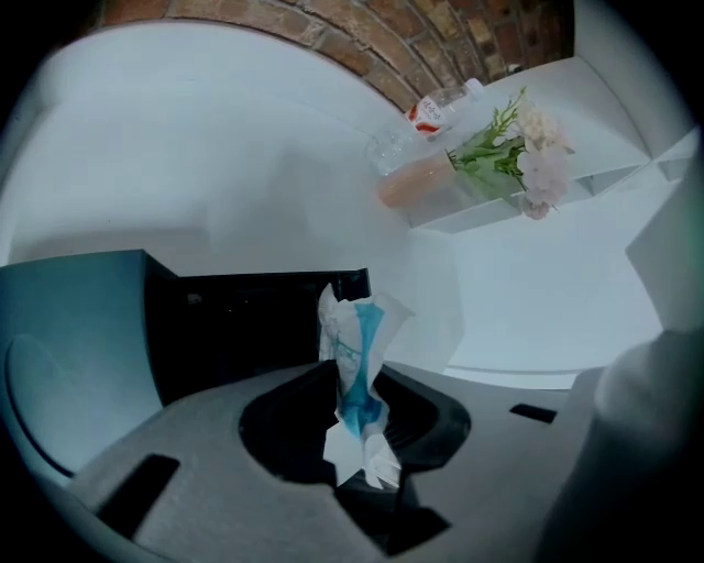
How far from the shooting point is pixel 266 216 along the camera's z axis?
15.0 cm

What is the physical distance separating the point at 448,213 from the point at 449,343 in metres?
0.376

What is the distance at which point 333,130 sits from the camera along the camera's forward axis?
21.2cm

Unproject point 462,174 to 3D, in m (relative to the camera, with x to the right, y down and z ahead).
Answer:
(0.163, -0.157, 0.192)

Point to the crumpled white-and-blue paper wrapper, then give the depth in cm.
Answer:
[352, 353], 8.9 cm

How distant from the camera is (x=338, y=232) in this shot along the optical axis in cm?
20.8

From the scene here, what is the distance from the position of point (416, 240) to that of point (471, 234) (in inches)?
11.73

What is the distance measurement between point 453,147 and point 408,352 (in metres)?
0.350

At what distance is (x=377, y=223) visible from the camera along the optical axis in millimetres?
262

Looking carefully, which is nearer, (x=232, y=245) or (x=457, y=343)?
(x=232, y=245)

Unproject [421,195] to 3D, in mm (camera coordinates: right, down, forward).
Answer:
(119, -145, 249)

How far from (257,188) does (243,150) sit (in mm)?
51

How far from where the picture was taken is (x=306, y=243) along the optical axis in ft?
0.586

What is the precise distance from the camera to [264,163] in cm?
14.7

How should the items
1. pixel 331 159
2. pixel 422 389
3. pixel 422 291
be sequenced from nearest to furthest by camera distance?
pixel 422 389
pixel 331 159
pixel 422 291

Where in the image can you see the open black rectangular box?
(243,320)

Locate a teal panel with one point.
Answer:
(66, 353)

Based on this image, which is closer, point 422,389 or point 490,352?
point 422,389

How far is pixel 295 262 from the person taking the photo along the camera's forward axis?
0.168m

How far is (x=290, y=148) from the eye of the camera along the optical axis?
0.167 m

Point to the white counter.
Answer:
(550,287)
